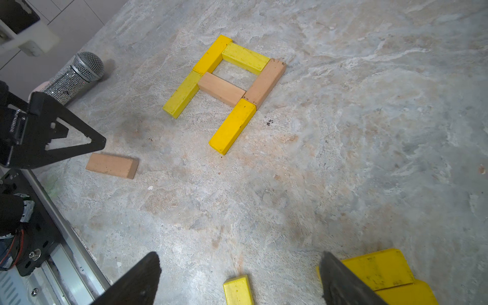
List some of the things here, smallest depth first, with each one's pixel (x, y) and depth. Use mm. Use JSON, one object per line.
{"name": "yellow wooden block", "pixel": [388, 268], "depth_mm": 184}
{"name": "yellow wooden block", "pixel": [237, 291], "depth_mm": 204}
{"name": "yellow wooden block", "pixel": [241, 115], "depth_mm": 277}
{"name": "brown wooden block", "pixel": [122, 167], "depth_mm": 290}
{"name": "brown wooden block", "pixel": [274, 69], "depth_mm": 291}
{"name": "brown wooden block", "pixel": [220, 89], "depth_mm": 300}
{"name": "yellow wooden block", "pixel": [253, 62], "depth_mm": 305}
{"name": "yellow wooden block", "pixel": [176, 104], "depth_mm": 309}
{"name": "yellow wooden block", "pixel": [210, 60], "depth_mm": 326}
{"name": "silver microphone", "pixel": [86, 67], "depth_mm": 349}

